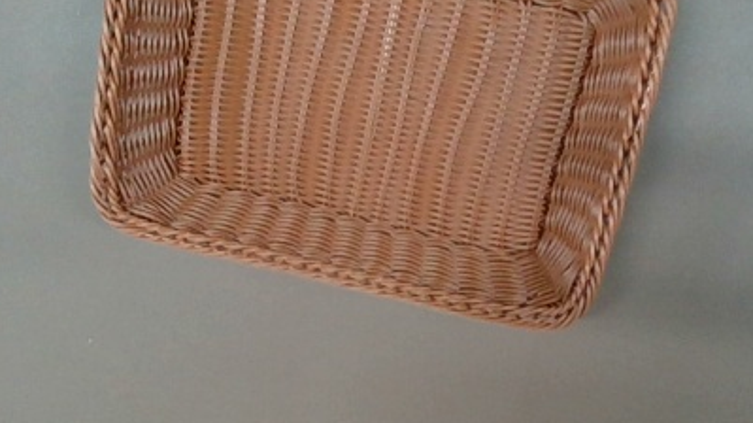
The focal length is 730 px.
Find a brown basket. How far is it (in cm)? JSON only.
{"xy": [370, 87], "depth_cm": 51.4}
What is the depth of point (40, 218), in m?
0.552
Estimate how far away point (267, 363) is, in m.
0.573
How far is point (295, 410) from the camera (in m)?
0.582
